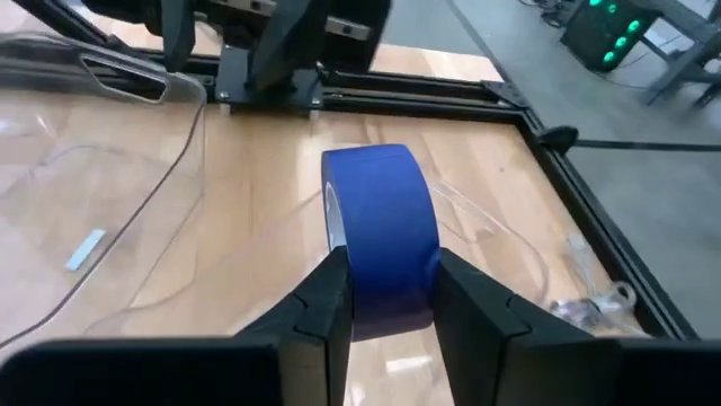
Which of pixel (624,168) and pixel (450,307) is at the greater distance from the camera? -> Pixel (624,168)
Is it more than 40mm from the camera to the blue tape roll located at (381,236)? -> Yep
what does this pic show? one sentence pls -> A black gripper is holding a roll of blue tape over a light wooden tabletop, with a clear plastic container on the left.
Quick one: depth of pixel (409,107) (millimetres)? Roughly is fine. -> 501mm
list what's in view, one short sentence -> A roll of blue tape, black gripper fingers, a clear plastic bin, a wooden tabletop with a black frame, and a dark box with green lights.
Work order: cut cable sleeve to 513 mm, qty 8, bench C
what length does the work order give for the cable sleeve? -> 513 mm
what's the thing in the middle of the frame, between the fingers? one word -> Tape
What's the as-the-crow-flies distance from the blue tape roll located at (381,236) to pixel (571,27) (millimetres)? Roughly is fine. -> 3792mm
